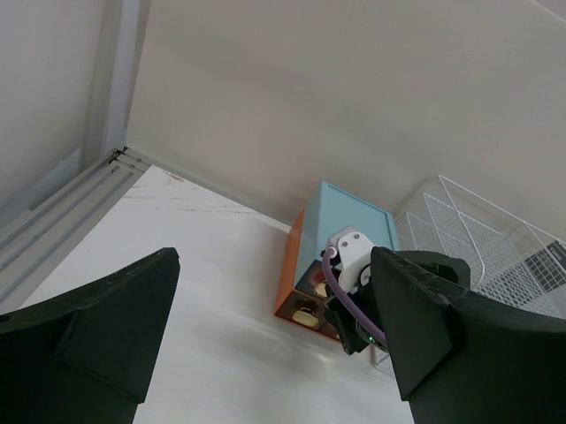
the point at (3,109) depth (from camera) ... 0.470 metres
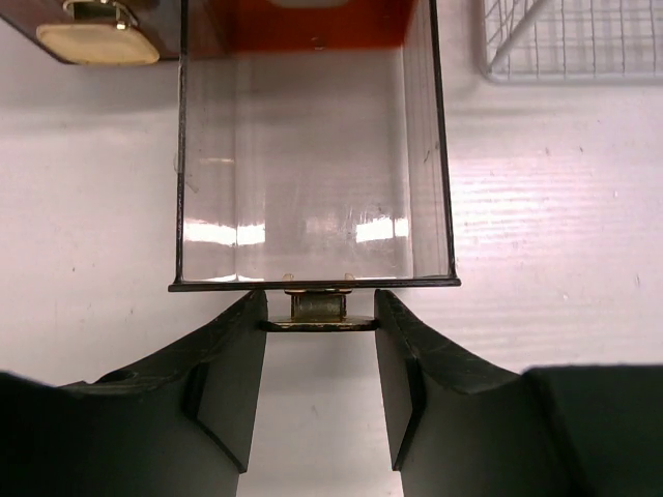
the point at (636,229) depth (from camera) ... 0.182 metres
